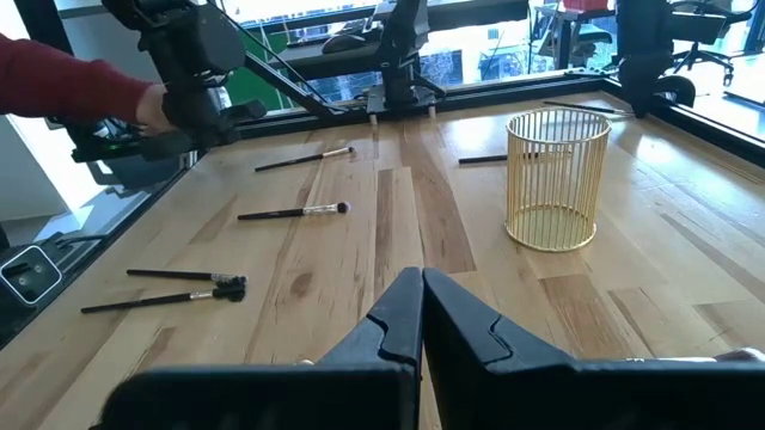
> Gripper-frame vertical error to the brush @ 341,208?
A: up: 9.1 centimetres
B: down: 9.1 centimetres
B: down: 9.1 centimetres
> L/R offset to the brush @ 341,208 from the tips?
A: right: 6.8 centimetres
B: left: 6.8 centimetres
B: left: 6.8 centimetres
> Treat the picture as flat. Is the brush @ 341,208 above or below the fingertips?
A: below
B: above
B: above
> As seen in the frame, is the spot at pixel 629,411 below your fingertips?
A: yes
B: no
A: yes
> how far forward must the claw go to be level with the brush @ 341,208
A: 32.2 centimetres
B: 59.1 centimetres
A: 32.2 centimetres
